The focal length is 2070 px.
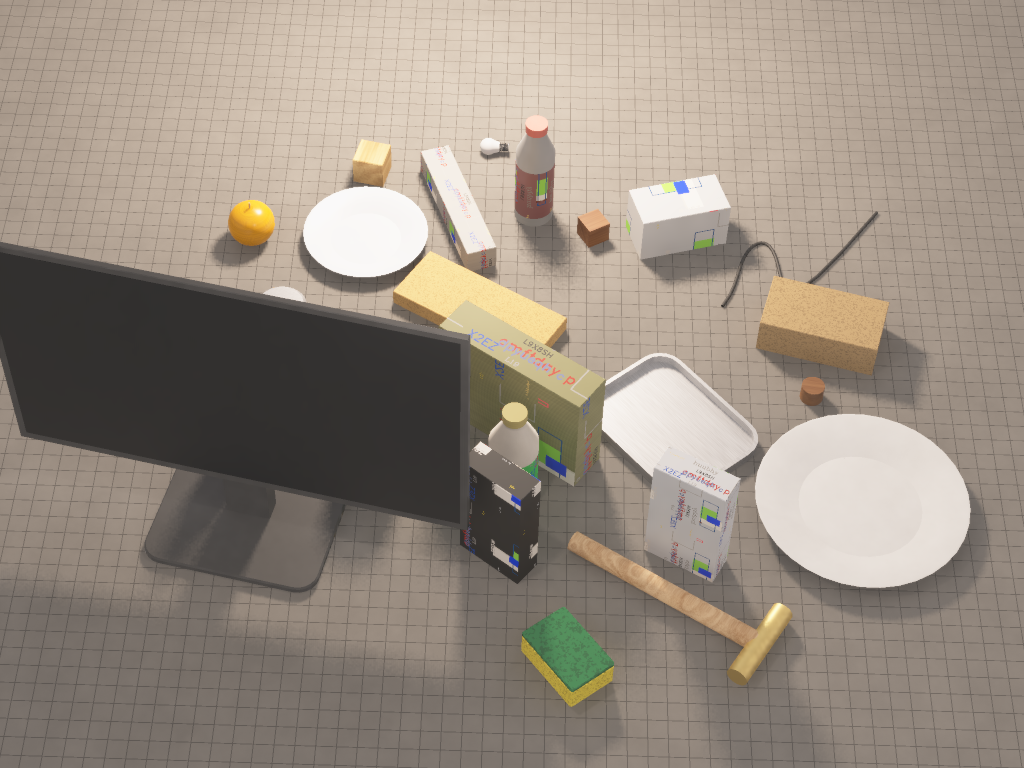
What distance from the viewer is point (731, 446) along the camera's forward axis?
8.620 ft

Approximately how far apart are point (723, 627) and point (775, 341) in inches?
17.83

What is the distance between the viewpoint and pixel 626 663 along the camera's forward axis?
95.46 inches

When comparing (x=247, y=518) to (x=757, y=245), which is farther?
(x=757, y=245)

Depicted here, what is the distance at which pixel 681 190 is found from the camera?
281.8 centimetres

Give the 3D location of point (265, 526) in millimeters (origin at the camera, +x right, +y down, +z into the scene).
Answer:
(-301, 174, 2526)

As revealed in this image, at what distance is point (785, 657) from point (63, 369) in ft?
2.973

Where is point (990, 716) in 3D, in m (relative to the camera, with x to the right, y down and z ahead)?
(0.553, 0.384, 2.389)

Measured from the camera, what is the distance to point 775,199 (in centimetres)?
291.1

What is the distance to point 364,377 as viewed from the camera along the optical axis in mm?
2256

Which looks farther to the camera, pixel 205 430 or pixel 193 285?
pixel 205 430

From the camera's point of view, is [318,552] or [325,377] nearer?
[325,377]

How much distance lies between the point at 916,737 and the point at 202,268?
113.5 cm

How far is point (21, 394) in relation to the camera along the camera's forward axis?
244.0 centimetres

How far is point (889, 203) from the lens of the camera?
9.548 ft

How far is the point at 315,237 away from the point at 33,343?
569 millimetres

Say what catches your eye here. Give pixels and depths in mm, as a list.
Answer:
- box (691, 513): 2422 mm

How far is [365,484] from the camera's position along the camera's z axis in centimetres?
241.1
